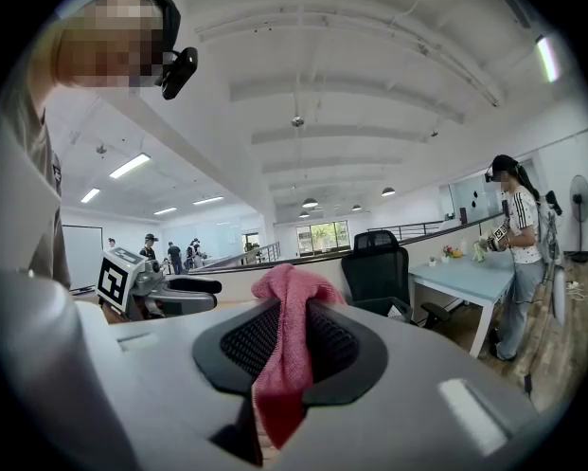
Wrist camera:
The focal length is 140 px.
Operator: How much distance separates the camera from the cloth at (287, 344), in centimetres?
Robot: Close to 9.8cm.
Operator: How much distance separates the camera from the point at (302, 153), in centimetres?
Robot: Close to 393.6cm.
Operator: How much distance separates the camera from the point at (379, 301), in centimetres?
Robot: Close to 88.7cm.
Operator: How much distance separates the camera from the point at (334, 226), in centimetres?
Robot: Close to 681.8cm.
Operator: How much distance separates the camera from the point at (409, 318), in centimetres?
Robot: Close to 64.9cm.
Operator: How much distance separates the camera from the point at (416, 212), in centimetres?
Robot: Close to 439.0cm.
